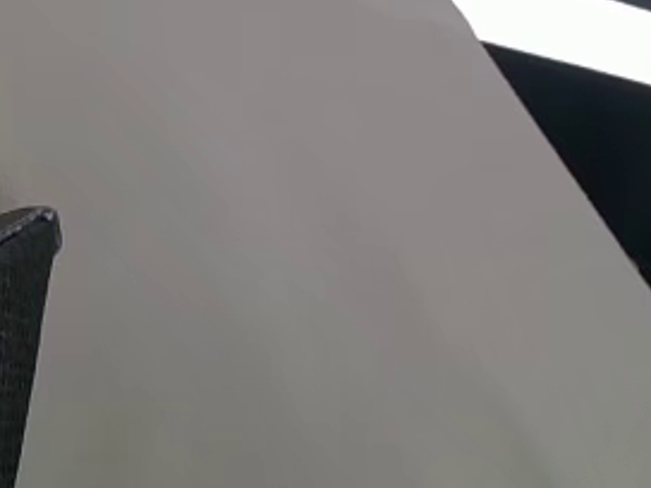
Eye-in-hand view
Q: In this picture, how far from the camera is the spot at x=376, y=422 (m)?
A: 0.198
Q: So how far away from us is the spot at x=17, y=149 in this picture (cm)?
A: 20.7
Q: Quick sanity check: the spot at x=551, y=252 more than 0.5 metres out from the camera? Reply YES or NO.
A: NO
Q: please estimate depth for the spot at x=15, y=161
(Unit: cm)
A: 20.3
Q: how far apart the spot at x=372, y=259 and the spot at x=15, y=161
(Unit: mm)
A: 90
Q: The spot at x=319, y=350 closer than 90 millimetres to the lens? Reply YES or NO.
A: NO
